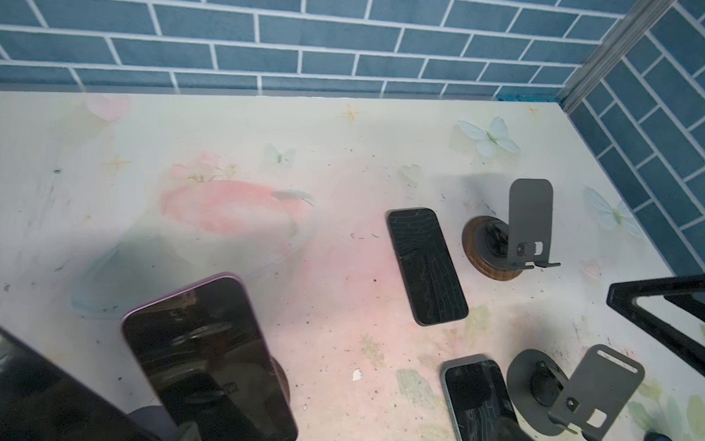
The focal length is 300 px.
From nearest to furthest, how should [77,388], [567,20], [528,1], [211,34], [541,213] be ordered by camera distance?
[77,388] → [541,213] → [211,34] → [528,1] → [567,20]

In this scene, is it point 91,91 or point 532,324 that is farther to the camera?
point 91,91

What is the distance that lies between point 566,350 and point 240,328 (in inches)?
15.81

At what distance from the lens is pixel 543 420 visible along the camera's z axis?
1.031 feet

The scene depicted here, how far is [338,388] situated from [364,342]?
0.172ft

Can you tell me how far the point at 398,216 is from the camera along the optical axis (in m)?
0.405

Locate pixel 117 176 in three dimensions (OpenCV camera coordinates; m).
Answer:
(-0.286, -0.048, 0.359)

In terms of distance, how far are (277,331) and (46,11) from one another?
1.467ft

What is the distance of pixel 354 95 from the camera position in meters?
0.559

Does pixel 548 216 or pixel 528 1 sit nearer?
pixel 548 216

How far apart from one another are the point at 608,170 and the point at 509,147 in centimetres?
23.7

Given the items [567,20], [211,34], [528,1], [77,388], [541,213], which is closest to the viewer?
[77,388]

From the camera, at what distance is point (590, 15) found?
1.831 feet

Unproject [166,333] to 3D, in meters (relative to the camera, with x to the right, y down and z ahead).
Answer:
(-0.113, 0.064, 0.168)

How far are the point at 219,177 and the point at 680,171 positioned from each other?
0.717 metres

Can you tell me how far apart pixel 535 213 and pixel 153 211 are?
0.457m

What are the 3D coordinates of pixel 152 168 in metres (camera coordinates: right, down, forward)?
(-0.252, -0.059, 0.374)

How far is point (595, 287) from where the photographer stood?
1.414 ft

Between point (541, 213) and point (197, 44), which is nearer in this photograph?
point (541, 213)

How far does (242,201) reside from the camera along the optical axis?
377mm

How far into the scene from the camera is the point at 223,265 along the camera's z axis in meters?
0.328

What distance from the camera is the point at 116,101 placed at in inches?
16.41

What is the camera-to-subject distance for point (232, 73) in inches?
19.09
